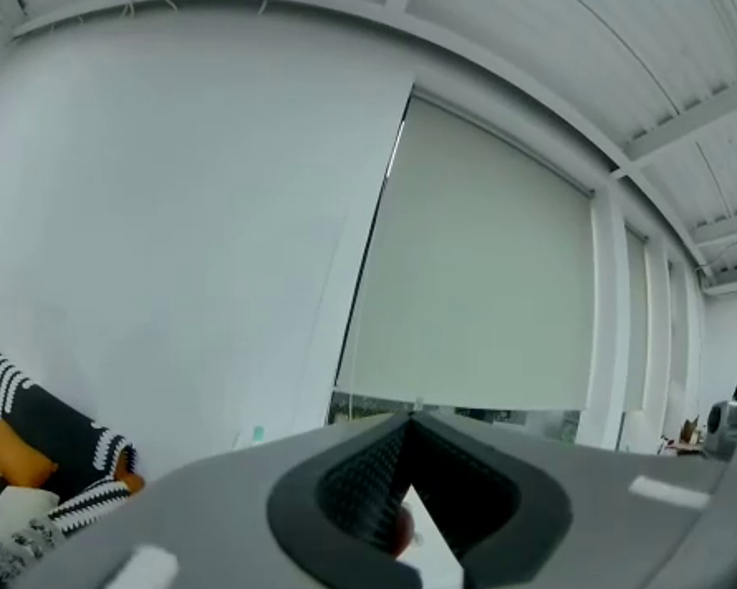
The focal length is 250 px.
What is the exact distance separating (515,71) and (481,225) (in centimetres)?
94.2

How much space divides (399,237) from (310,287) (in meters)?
0.460

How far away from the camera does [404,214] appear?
105.4cm

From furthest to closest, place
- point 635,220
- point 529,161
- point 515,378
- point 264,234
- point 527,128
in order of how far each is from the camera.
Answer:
1. point 635,220
2. point 529,161
3. point 527,128
4. point 515,378
5. point 264,234

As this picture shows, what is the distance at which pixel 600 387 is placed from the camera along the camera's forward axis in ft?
3.594

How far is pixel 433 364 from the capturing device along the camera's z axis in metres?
0.978

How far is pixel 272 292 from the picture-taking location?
29.41 inches

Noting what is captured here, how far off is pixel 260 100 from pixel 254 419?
114.4 centimetres

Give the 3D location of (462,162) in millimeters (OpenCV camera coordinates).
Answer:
(484, -707, 1169)

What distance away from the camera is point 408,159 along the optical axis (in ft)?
3.617

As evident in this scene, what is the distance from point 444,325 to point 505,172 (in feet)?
3.265

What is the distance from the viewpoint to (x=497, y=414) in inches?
40.72

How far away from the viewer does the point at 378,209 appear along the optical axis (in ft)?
3.382

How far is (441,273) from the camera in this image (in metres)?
1.045

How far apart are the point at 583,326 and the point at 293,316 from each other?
1.626 metres

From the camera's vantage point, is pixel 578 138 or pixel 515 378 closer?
pixel 515 378

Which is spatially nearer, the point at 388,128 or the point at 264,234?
the point at 264,234

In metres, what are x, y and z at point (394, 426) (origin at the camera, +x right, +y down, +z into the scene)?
(0.010, 0.055, 0.096)

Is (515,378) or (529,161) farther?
(529,161)

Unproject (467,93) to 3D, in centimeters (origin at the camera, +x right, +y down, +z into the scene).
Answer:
(52.1, -114.8, 110.4)

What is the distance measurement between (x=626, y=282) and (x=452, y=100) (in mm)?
1670

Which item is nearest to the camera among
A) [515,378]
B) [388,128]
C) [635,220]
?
[388,128]

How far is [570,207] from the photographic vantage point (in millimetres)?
1333
